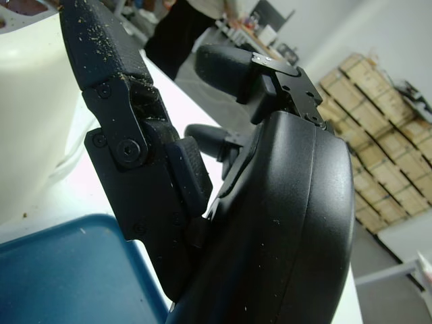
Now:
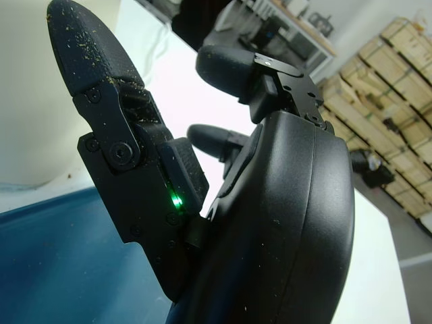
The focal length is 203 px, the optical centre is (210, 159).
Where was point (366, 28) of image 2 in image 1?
[327, 60]
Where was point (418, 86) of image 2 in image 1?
[372, 114]
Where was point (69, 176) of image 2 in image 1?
[25, 215]
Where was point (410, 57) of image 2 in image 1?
[365, 88]
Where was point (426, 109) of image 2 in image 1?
[379, 134]
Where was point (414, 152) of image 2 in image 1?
[370, 173]
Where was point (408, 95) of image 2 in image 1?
[363, 122]
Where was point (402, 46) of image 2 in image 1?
[358, 79]
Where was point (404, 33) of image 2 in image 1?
[360, 67]
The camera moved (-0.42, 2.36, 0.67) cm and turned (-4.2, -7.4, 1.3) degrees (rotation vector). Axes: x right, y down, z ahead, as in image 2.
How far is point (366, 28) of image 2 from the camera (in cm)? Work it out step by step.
Same point in image 1: (327, 60)
Lens distortion: small
Corrected for the turn = (327, 60) rotated by (4.2, 7.4, -1.3) degrees = (368, 27)
Shift in x = 368 - 366 = 2 px, too small to triangulate
Depth ≈ 262.6 cm
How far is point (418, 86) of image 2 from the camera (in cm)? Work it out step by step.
Same point in image 1: (372, 114)
Lens distortion: too large to triangulate
Depth ≈ 221.9 cm
